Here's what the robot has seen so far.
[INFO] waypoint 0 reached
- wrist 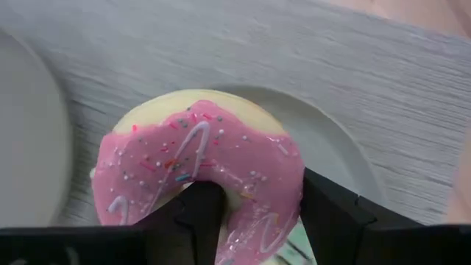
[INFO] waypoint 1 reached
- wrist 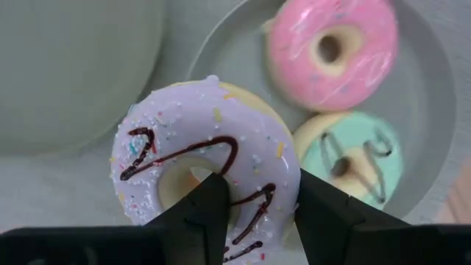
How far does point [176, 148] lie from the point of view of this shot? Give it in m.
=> 0.088
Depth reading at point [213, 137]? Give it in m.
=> 0.085
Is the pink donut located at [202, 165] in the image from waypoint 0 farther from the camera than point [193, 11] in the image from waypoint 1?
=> no
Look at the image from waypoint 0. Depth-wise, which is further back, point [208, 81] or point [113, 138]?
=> point [208, 81]
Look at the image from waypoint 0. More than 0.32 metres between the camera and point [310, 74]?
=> no
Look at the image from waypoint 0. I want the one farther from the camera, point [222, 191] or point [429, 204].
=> point [429, 204]
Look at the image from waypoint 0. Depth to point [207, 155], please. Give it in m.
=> 0.082
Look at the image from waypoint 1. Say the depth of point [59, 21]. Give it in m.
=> 0.170
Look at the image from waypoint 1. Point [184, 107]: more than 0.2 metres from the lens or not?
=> no
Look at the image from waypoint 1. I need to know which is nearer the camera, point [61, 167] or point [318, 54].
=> point [318, 54]
